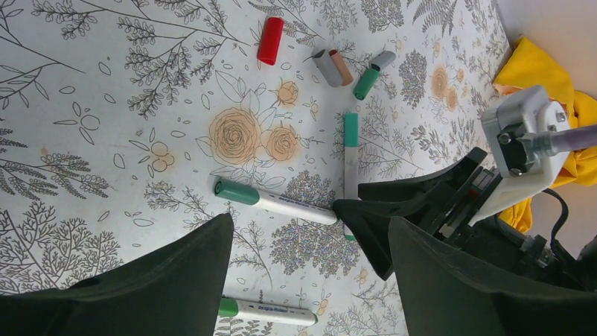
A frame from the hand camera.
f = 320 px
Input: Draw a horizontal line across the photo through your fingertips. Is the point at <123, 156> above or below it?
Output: above
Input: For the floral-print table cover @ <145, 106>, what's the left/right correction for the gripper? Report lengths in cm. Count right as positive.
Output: -9.7
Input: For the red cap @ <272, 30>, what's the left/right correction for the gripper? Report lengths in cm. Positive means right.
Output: -2.9
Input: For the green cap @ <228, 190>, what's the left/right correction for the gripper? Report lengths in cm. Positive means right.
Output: -5.7
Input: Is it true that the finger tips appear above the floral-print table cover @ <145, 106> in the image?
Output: no
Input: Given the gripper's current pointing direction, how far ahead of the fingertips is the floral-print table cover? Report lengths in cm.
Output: 6.9
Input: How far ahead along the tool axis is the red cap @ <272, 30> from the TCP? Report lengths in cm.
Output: 14.3
